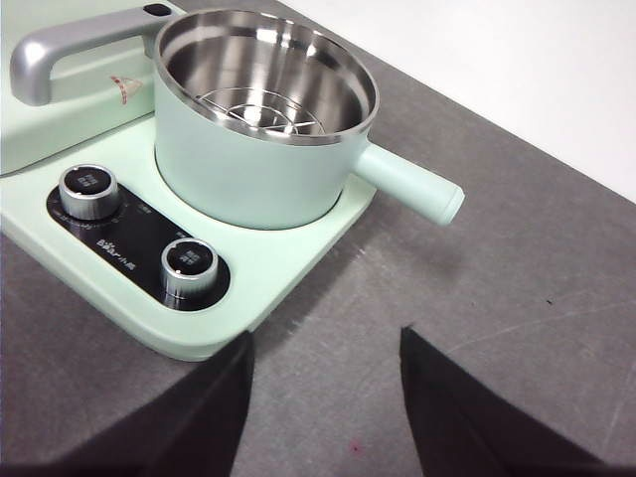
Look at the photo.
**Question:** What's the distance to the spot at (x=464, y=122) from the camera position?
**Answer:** roughly 64.1 centimeters

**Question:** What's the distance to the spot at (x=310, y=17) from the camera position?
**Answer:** roughly 73.1 centimeters

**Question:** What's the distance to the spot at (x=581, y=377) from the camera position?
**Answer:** roughly 39.3 centimeters

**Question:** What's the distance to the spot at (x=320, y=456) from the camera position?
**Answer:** roughly 28.9 centimeters

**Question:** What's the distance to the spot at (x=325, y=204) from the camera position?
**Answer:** roughly 34.1 centimeters

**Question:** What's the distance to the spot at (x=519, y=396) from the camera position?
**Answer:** roughly 36.2 centimeters

